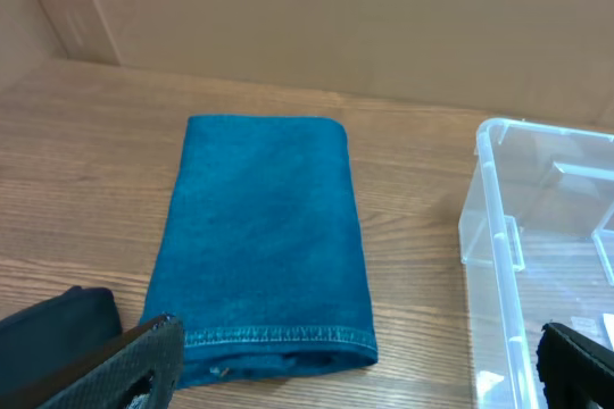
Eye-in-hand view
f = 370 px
Does the end effector need a leftward or rightward shift to align with the folded blue cloth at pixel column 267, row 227? left
How far must the end effector move forward until its tips are level with the folded blue cloth? Roughly is fine. about 24 cm
